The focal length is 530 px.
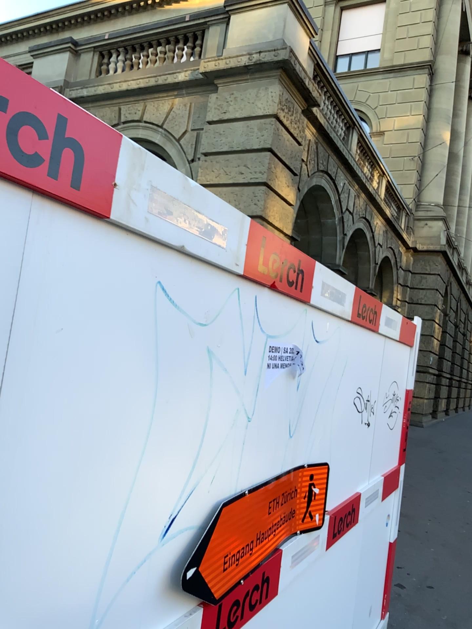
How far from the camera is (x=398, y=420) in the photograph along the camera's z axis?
133 inches

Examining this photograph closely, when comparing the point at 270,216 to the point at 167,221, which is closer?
the point at 167,221

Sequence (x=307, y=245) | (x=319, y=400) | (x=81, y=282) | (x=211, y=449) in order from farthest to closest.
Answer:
(x=319, y=400) → (x=307, y=245) → (x=211, y=449) → (x=81, y=282)

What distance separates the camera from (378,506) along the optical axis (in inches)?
124

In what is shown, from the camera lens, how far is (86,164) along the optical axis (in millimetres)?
842

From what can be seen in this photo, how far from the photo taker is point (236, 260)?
1.31 metres

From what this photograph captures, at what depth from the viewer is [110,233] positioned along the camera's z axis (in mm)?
935

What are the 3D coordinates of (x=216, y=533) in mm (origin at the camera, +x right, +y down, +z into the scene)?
(-47, 569, 1324)

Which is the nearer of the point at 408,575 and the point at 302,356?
the point at 302,356

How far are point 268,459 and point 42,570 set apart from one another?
0.87 metres

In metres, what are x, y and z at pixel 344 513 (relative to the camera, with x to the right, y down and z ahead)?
(0.46, 0.87, 2.21)

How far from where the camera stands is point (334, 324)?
6.88 ft

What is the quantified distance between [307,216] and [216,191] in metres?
0.57

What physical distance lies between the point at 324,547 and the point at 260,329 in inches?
46.9

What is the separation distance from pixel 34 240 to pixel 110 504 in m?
0.51

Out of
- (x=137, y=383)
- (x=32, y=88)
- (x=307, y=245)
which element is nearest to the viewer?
(x=32, y=88)

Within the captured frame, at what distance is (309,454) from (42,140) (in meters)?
1.50

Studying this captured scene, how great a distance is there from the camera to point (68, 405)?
873mm

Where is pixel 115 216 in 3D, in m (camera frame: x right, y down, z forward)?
(-0.21, -0.16, 0.91)

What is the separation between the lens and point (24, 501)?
80cm

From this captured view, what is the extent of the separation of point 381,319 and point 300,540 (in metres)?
1.27

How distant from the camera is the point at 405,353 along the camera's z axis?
127 inches
